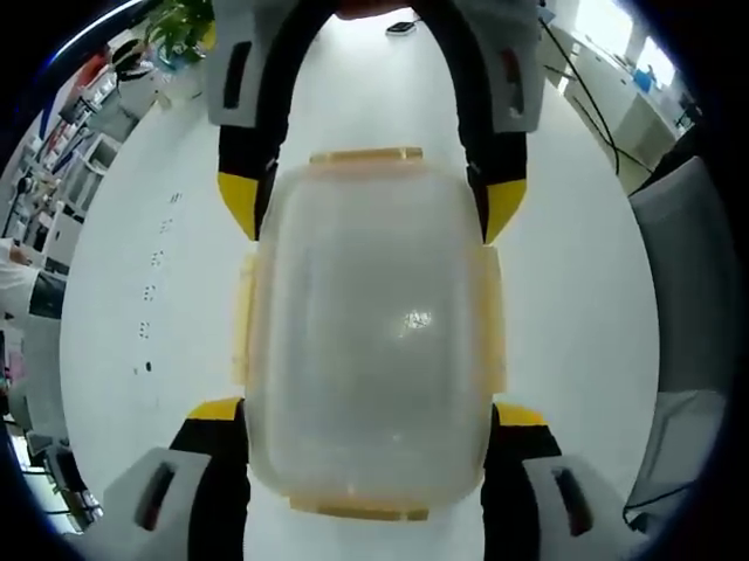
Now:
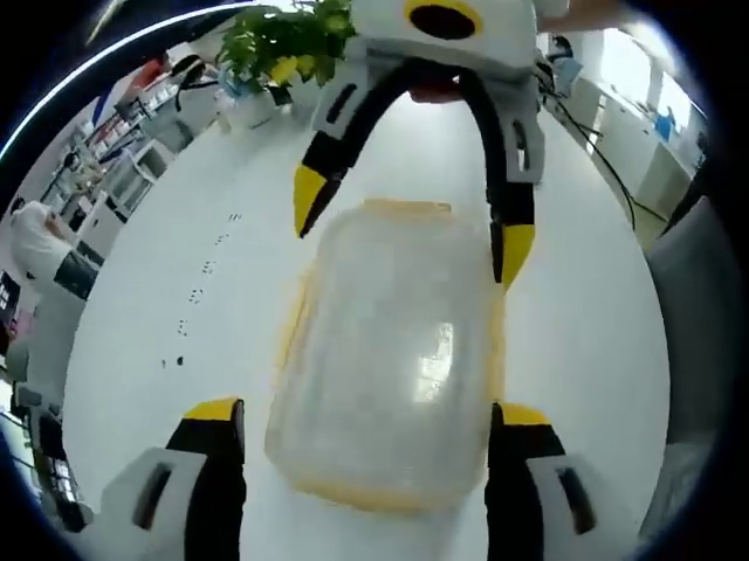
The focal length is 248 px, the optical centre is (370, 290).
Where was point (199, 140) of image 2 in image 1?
[143, 122]
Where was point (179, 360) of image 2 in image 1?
[148, 366]
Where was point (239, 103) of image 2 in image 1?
[176, 77]
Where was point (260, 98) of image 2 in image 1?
[197, 67]
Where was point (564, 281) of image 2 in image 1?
[552, 231]
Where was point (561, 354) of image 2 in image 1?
[553, 317]
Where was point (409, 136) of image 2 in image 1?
[361, 77]
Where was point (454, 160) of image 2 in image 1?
[415, 98]
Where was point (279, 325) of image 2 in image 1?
[233, 313]
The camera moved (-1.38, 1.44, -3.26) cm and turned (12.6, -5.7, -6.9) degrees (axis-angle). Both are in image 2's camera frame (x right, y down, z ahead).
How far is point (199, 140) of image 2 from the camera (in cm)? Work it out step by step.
Match in image 1: (143, 122)
Lens distortion: too large to triangulate
Depth by eye ≈ 62.1 cm
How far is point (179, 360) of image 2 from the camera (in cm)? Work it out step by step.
Match in image 1: (148, 366)
Lens distortion: too large to triangulate
Depth by eye ≈ 21.5 cm
